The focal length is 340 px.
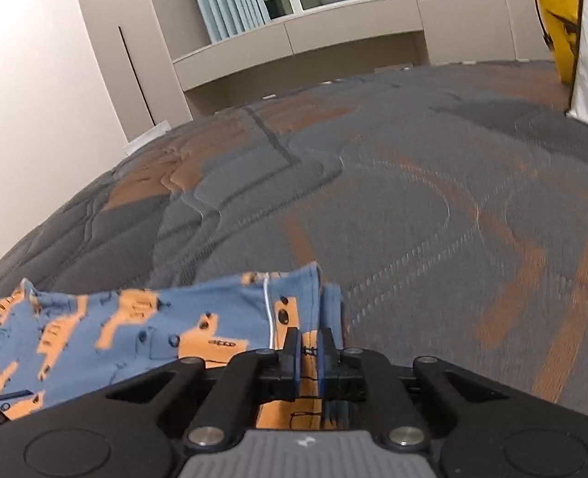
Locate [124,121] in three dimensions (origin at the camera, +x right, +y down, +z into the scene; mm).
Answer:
(-1128, -790, 1965)

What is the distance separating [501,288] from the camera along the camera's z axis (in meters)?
0.174

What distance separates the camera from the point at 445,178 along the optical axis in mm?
308

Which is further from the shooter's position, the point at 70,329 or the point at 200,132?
the point at 200,132

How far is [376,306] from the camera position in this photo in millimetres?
197

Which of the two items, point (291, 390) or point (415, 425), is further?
point (291, 390)

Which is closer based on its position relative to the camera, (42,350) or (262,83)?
(42,350)

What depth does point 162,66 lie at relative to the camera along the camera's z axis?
1728 millimetres

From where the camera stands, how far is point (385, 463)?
0.049 meters

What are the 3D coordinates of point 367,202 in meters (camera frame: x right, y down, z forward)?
(0.068, -0.034, 0.309)

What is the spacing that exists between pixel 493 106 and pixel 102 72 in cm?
225.7

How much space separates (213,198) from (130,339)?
0.875ft

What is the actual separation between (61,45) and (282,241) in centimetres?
220.4

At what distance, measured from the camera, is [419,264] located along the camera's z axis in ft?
0.708

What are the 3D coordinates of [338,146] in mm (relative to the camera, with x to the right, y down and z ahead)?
(63, -134, 475)

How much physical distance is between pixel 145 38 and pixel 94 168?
0.845 metres

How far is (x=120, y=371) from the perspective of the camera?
0.525ft

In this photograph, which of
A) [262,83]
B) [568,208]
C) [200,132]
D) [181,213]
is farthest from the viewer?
[262,83]

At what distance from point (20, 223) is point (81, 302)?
1583 millimetres

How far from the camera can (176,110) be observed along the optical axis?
6.145ft

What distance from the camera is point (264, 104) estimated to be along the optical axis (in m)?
1.083

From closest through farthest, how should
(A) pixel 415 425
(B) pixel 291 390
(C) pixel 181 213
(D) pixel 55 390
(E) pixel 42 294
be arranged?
(A) pixel 415 425, (B) pixel 291 390, (D) pixel 55 390, (E) pixel 42 294, (C) pixel 181 213

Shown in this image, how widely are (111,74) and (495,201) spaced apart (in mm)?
2306
